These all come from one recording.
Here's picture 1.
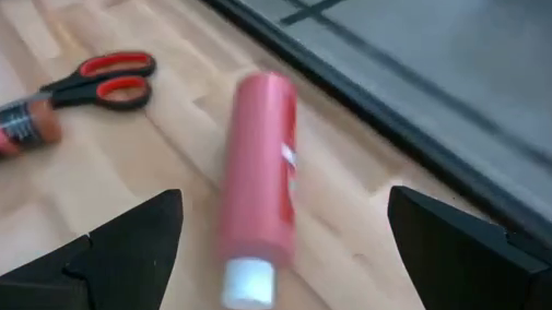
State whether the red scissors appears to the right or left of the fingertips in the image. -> left
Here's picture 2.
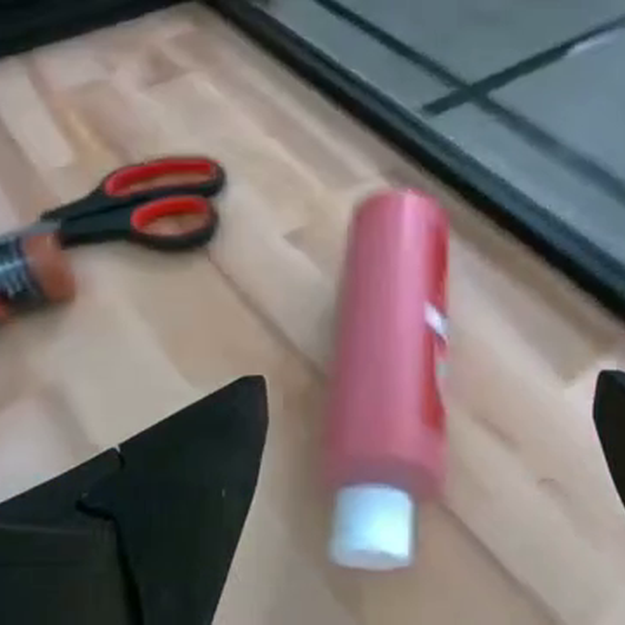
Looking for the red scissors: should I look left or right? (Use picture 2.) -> left
